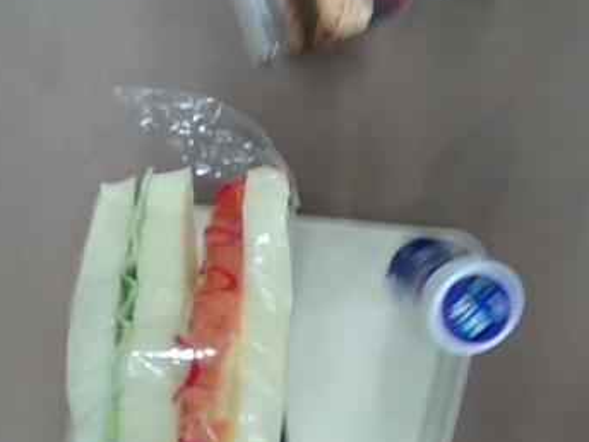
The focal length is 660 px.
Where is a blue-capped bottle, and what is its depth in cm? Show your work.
Location: (468, 295)
Edge pixels: (424, 317), (491, 261)
Apparent size = √((491 - 424)² + (317 - 261)²) = 87 px
Real size ≈ 4.8 cm
Depth = focal length · real size / apparent size = 660 · 4.8 / 87 = 36.4 cm
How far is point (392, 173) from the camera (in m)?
0.436
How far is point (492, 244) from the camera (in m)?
0.456
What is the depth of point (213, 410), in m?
0.131
